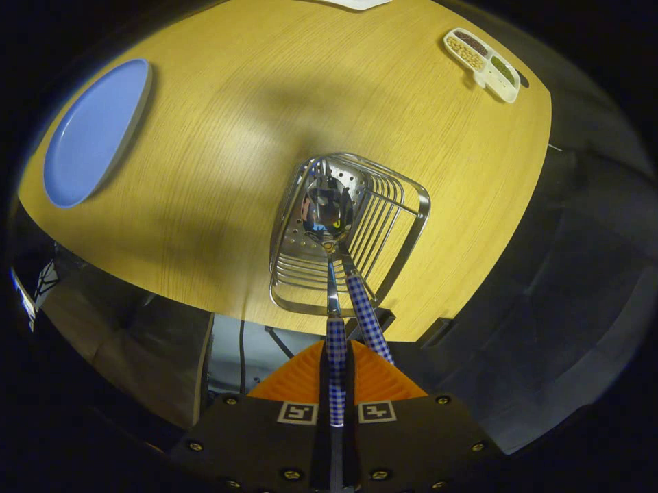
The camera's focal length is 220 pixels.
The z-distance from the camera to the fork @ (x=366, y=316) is 0.13 m.
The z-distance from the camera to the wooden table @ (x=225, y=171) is 0.18 m.
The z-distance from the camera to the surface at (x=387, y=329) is 0.32 m.
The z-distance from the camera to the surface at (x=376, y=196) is 0.22 m.
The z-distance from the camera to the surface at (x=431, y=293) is 0.31 m.
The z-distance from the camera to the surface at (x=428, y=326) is 0.35 m.
